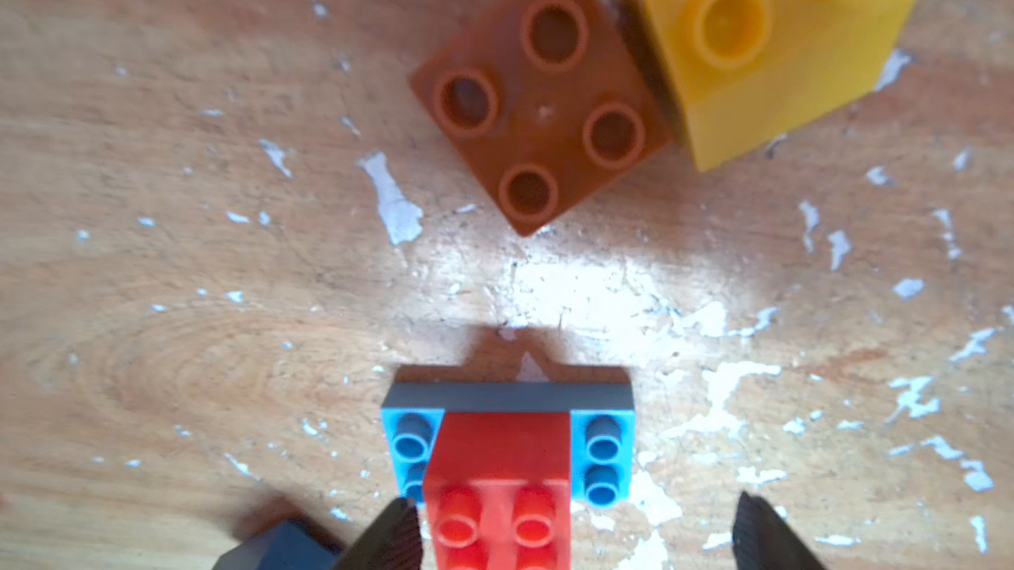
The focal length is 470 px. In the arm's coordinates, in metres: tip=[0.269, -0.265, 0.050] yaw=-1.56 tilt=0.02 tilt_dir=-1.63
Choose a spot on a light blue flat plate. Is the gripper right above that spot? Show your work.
Light blue flat plate: pixel (600, 457)
Going straight down, the gripper lands at: (569, 462)
Error right in the image: about 0.008 m
Error up in the image: about -0.007 m
Image right, in the arm's axes = (cos(yaw), sin(yaw)) = (cos(-1.56), sin(-1.56)) = (0.011, -1.000)
Image up, in the arm's axes = (-sin(yaw), cos(yaw)) = (1.000, 0.011)
Move = error right * image right + error up * image up = 0.008 * (0.011, -1.000) + (-0.007) * (1.000, 0.011) = (-0.007, -0.008) m
Goal = tip + move = (0.269, -0.265) + (-0.007, -0.008) = (0.262, -0.273) m
Length of the move = sqrt((-0.007)^2 + (-0.008)^2) = 0.011 m
Lined up (within 0.02 m)? 0.011 < 0.02, so yes
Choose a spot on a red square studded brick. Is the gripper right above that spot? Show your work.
Red square studded brick: pixel (498, 501)
Going straight down, the gripper lands at: (569, 462)
Error right in the image: about -0.016 m
Error up in the image: about -0.004 m
Image right, in the arm's axes = (cos(yaw), sin(yaw)) = (cos(-1.56), sin(-1.56)) = (0.011, -1.000)
Image up, in the arm's axes = (-sin(yaw), cos(yaw)) = (1.000, 0.011)
Move = error right * image right + error up * image up = -0.016 * (0.011, -1.000) + (-0.004) * (1.000, 0.011) = (-0.004, 0.016) m
Goal = tip + move = (0.269, -0.265) + (-0.004, 0.016) = (0.265, -0.249) m
Length of the move = sqrt((-0.004)^2 + 0.016^2) = 0.016 m
Lined up (within 0.02 m)? 0.016 < 0.02, so yes
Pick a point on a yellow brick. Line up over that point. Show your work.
Yellow brick: pixel (786, 35)
Going straight down, the gripper lands at: (569, 462)
Error right in the image: about 0.028 m
Error up in the image: about 0.085 m
Image right, in the arm's axes = (cos(yaw), sin(yaw)) = (cos(-1.56), sin(-1.56)) = (0.011, -1.000)
Image up, in the arm's axes = (-sin(yaw), cos(yaw)) = (1.000, 0.011)
Move = error right * image right + error up * image up = 0.028 * (0.011, -1.000) + 0.085 * (1.000, 0.011) = (0.085, -0.027) m
Goal = tip + move = (0.269, -0.265) + (0.085, -0.027) = (0.354, -0.292) m
Length of the move = sqrt(0.085^2 + (-0.027)^2) = 0.089 m
Lined up to begin with (within 0.02 m)? 0.089 >= 0.02, so no
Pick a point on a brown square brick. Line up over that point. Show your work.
Brown square brick: pixel (539, 101)
Going straight down, the gripper lands at: (569, 462)
Error right in the image: about -0.005 m
Error up in the image: about 0.075 m
Image right, in the arm's axes = (cos(yaw), sin(yaw)) = (cos(-1.56), sin(-1.56)) = (0.011, -1.000)
Image up, in the arm's axes = (-sin(yaw), cos(yaw)) = (1.000, 0.011)
Move = error right * image right + error up * image up = -0.005 * (0.011, -1.000) + 0.075 * (1.000, 0.011) = (0.075, 0.006) m
Goal = tip + move = (0.269, -0.265) + (0.075, 0.006) = (0.344, -0.259) m
Length of the move = sqrt(0.075^2 + 0.006^2) = 0.075 m
Lined up to begin with (within 0.02 m)? 0.075 >= 0.02, so no
